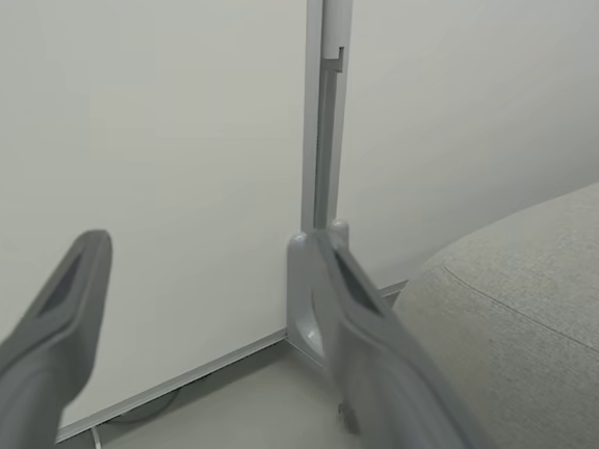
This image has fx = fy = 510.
Prompt: Compute the depth of point column 456, row 196 in camera coordinates. [centimetres]
Response: Around 99.4 cm.

Prompt: Depth to point column 19, row 193, please. [centimetres]
Response: It's 49.3 cm away.

Prompt: Is point column 189, row 111 located more distant from the camera compared to point column 63, row 155?
Response: Yes

Prompt: Tell me the distance from the viewpoint to point column 102, row 203. [centimetres]
Response: Roughly 55.5 cm.

Prompt: Not the pixel distance, the real one: how far is point column 496, row 346 from point column 102, row 203? [centimetres]
Response: Somewhere around 41.6 cm.

Prompt: Which of point column 178, row 426 or point column 496, row 346 is the shorter distance from the camera?
Response: It looks like point column 496, row 346 is nearer.

Prompt: How far apart are point column 178, row 426 and point column 63, row 155 in real space, point to point? [centimetres]
Response: About 43.6 cm, straight-line.

